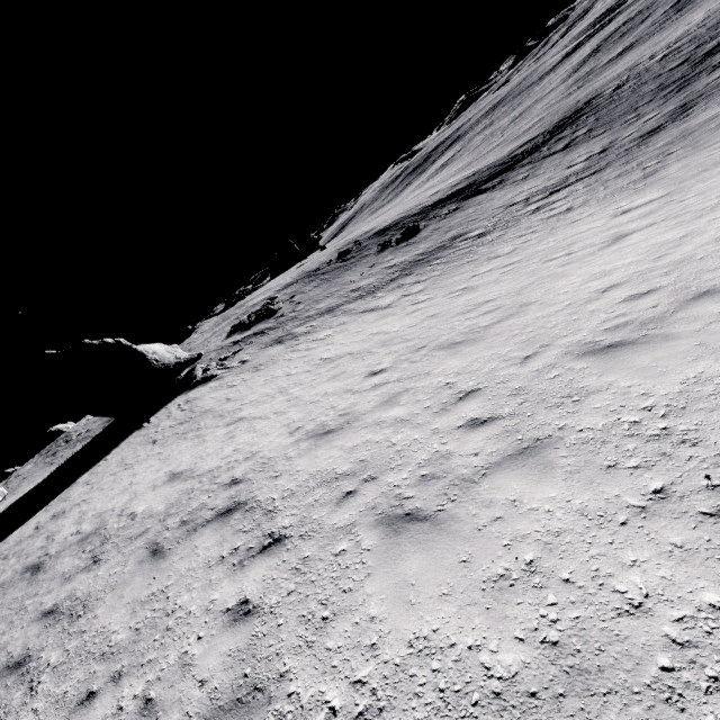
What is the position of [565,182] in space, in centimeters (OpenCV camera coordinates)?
(1301, -1123, 2281)

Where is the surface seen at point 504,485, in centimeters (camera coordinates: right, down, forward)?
(172, 150, 429)

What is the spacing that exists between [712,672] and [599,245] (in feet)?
38.6

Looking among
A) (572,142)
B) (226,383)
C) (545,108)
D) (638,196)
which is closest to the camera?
(638,196)

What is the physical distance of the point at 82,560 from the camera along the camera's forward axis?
878 cm

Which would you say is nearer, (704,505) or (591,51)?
(704,505)

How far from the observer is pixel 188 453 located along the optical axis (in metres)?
12.3

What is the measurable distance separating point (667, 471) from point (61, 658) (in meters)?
8.89

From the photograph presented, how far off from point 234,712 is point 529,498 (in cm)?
365

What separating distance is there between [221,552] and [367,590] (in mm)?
3374

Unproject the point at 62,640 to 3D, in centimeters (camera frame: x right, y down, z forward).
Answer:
(-516, 486, 624)

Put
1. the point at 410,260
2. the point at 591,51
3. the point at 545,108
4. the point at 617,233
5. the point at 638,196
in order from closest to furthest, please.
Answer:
the point at 617,233 → the point at 638,196 → the point at 410,260 → the point at 545,108 → the point at 591,51

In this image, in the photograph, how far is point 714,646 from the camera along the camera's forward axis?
222 centimetres

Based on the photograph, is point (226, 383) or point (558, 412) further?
point (226, 383)

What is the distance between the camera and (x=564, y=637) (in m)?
2.66

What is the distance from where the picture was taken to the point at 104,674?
4.95 m

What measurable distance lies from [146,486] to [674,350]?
13375 mm

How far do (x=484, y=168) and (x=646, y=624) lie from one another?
149 ft

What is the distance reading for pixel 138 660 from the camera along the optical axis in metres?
4.83

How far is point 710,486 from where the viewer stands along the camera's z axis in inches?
121

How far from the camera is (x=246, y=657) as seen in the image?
400 cm

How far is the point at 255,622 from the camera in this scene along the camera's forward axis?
14.3 ft

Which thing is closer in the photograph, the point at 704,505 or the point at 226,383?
the point at 704,505
